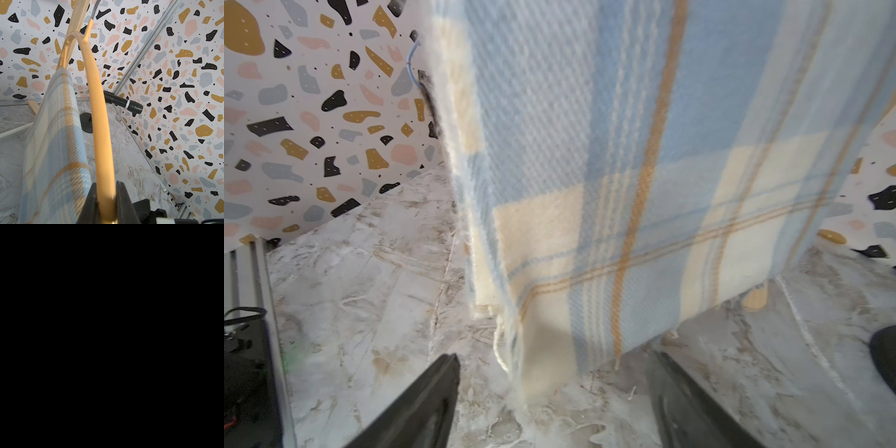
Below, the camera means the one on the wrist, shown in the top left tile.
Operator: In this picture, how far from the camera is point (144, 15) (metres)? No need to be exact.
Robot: Somewhere near 0.58 metres.
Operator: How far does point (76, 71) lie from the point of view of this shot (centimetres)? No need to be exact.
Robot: Approximately 61 centimetres.
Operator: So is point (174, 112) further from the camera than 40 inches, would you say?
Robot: No
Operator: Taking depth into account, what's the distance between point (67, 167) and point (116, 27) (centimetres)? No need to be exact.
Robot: Estimated: 57 centimetres.
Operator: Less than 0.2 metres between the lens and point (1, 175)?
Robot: No
